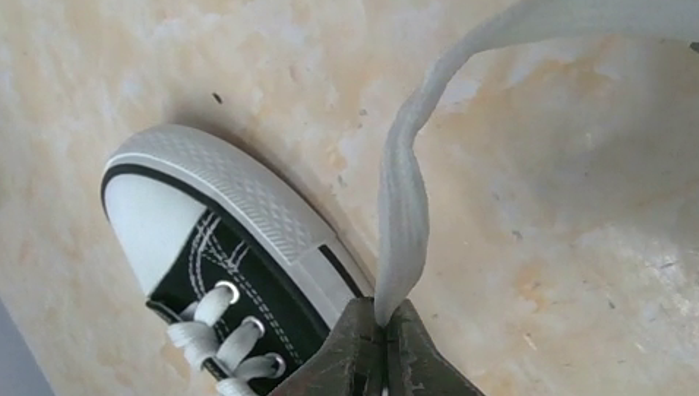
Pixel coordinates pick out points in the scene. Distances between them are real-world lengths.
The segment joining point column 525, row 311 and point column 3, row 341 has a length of six hundred forty-five millimetres.
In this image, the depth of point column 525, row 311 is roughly one hundred seventy-seven millimetres.
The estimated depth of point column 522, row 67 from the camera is one hundred fifty-two millimetres.
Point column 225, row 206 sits two hundred twenty-two millimetres from the camera.
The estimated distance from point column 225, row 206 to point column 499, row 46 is one hundred thirteen millimetres.
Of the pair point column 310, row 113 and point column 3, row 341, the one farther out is point column 3, row 341.
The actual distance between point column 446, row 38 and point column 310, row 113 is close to sixty-four millimetres.
